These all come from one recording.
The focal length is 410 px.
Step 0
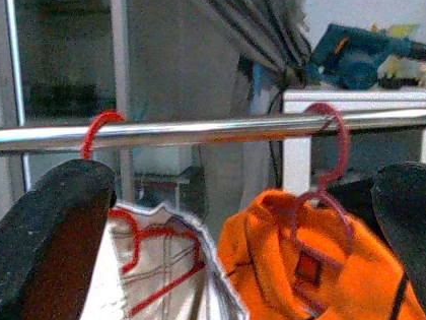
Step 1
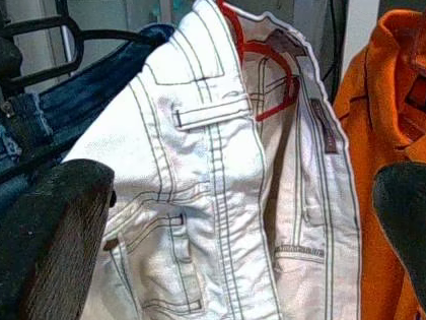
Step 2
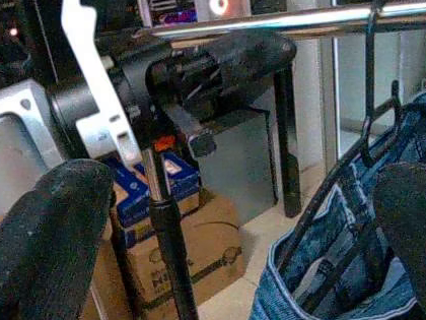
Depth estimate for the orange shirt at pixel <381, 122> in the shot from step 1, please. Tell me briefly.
Close to 0.339 metres.

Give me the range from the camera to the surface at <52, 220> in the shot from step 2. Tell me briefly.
Around 0.073 metres.

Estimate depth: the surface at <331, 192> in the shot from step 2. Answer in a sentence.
It's 0.318 metres away.

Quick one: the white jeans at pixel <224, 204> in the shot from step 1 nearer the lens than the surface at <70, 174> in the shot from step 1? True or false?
False

